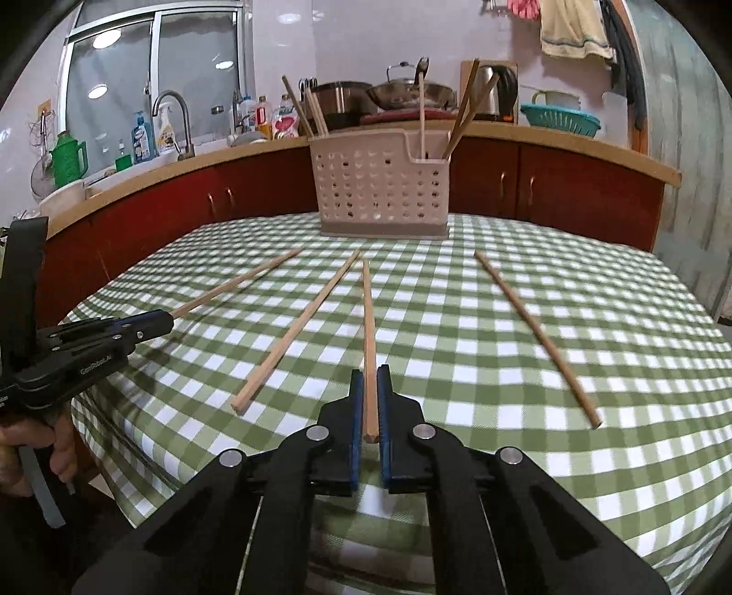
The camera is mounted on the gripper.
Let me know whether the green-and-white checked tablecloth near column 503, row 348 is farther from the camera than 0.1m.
yes
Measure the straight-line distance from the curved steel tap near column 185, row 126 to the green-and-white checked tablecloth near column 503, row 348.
roughly 1.366m
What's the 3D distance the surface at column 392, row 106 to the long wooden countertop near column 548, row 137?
roughly 0.608m
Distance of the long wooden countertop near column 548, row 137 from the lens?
roughly 0.427m
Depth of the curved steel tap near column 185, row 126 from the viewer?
roughly 0.824m
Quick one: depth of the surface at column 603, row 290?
roughly 0.228m
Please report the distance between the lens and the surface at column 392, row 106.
roughly 0.817m
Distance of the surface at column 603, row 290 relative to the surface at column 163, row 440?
roughly 0.411m
